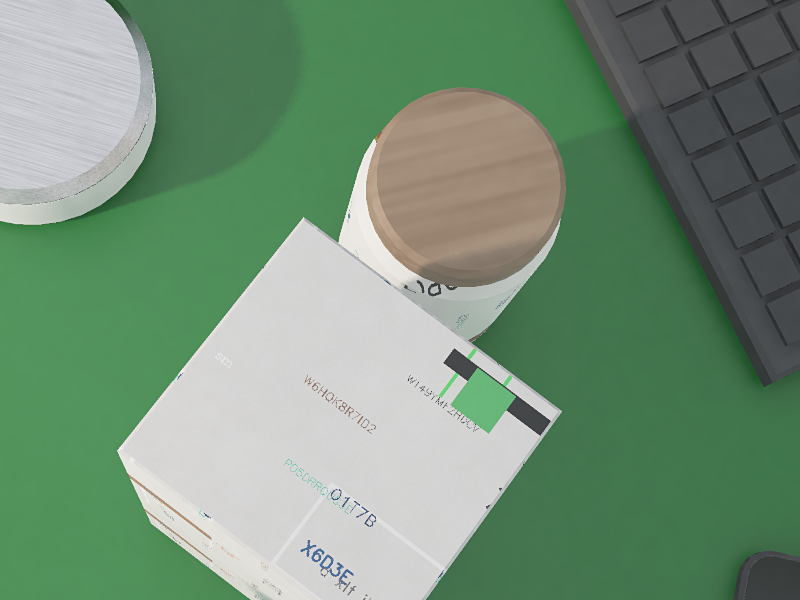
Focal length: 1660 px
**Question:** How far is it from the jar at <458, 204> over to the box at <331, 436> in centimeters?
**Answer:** about 12 cm

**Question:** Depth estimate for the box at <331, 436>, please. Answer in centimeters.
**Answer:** about 37 cm

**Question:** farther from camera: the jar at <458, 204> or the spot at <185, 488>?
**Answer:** the jar at <458, 204>

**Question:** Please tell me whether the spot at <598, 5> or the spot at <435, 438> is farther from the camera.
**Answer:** the spot at <598, 5>

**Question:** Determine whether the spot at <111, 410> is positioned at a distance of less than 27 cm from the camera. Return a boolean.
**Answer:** false

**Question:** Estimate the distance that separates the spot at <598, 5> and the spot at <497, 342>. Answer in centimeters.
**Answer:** about 13 cm

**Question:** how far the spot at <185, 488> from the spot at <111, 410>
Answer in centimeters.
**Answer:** about 21 cm

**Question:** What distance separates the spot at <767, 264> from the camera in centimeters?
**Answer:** about 59 cm

